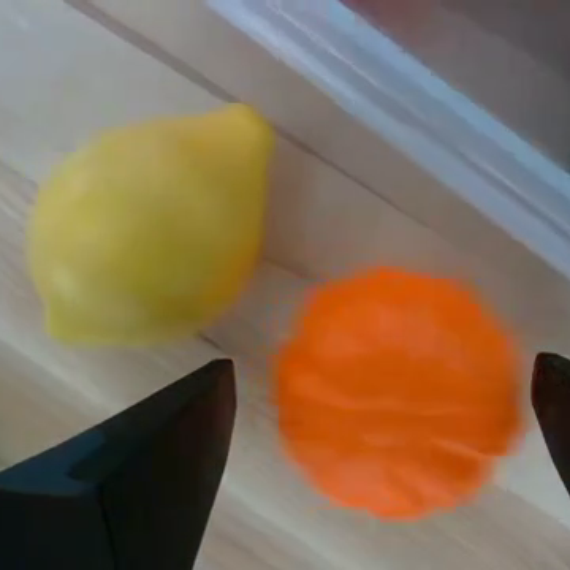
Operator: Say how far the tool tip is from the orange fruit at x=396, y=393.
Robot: That's about 1.8 cm.
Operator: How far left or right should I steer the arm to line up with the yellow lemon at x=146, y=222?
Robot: Roughly 4.4 cm to the left.
